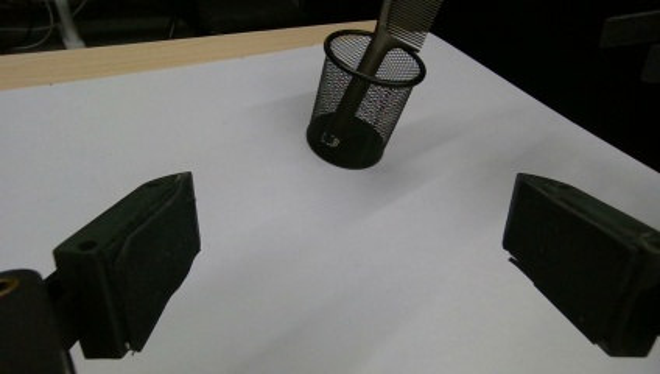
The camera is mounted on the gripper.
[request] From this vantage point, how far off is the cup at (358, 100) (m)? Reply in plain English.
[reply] The distance from the camera to the cup at (358, 100) is 0.28 m.
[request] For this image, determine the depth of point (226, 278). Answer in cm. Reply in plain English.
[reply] The depth of point (226, 278) is 23 cm.
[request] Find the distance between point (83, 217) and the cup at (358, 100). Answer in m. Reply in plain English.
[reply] Between point (83, 217) and the cup at (358, 100), the distance is 0.22 m.
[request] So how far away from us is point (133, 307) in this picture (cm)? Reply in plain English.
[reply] The distance between the lens and point (133, 307) is 6 cm.
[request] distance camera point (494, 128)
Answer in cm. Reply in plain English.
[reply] Seen from the camera, point (494, 128) lies at a depth of 45 cm.
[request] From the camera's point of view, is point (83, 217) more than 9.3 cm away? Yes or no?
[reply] yes
